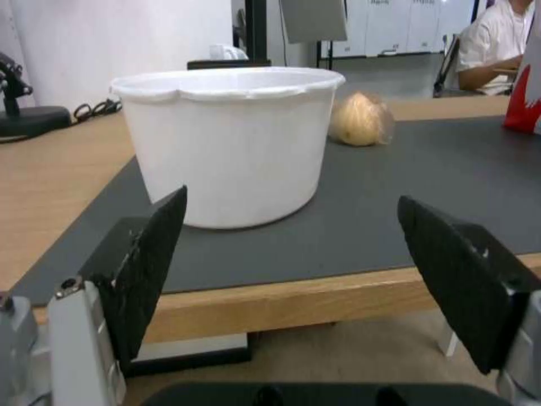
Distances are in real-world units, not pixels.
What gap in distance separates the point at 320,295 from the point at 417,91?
3586 millimetres

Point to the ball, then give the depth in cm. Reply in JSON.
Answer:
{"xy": [360, 118], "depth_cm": 42.4}

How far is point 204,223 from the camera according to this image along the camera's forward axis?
0.808ft

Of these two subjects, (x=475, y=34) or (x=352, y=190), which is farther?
(x=475, y=34)

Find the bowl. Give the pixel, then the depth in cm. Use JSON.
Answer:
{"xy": [225, 140], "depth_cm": 21.2}

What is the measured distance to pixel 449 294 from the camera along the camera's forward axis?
9.5 centimetres

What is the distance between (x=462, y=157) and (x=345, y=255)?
0.972 feet

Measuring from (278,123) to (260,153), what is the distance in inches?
0.93

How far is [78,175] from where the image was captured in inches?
14.87

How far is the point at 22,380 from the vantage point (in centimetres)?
7.1

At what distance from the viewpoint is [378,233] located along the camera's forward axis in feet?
0.825

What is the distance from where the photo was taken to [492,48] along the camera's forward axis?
1.783 meters

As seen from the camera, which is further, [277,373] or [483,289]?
[277,373]

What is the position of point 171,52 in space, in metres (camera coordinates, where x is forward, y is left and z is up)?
(0.745, 0.271, 0.311)

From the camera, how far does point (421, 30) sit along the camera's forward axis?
9.331 ft

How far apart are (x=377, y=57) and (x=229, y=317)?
3138 mm

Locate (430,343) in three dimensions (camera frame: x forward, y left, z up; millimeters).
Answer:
(1145, -676, -442)

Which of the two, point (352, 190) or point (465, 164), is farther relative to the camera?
point (465, 164)

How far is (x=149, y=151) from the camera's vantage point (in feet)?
0.755
